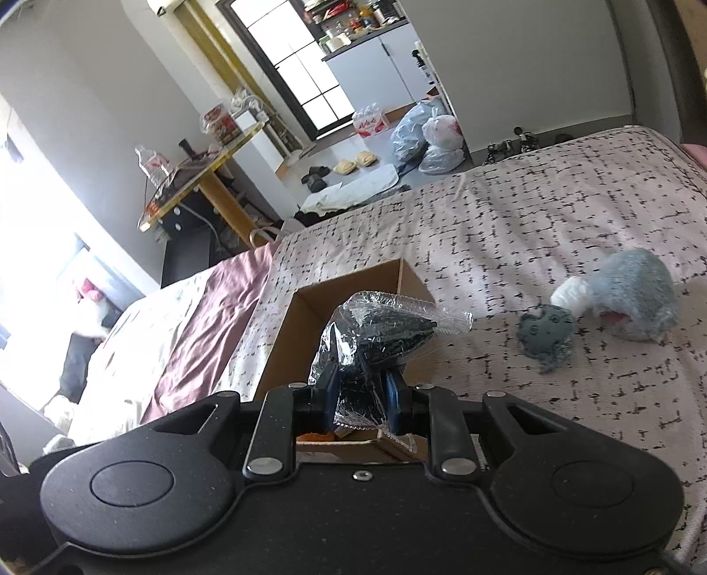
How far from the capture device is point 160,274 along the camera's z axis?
1.49 meters

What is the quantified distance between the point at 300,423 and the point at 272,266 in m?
0.63

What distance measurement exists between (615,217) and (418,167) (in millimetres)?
1398

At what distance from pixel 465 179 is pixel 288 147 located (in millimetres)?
2843

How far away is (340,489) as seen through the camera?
0.169ft

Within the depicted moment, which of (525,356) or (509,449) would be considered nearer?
(509,449)

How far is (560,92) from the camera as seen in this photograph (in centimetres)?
104.3

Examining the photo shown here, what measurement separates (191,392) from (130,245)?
4.165ft

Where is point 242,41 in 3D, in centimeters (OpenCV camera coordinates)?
(-114.0, -236.2, 229.1)

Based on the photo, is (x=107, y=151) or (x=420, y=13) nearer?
(x=420, y=13)

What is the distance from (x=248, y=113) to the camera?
8.254 feet

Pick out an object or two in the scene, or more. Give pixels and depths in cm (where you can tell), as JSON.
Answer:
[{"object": "glass-topped table", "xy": [199, 177]}, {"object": "box", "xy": [305, 310], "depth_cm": 39.8}, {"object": "grey plush toy", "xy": [636, 297], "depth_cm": 20.4}]

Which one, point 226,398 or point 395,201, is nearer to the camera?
point 226,398

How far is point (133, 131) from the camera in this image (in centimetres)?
132.0

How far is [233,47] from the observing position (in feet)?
7.67

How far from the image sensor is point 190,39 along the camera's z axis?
6.936 ft

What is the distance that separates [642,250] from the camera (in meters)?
0.21

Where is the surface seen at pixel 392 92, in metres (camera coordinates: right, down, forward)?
(0.227, -1.535, 2.203)
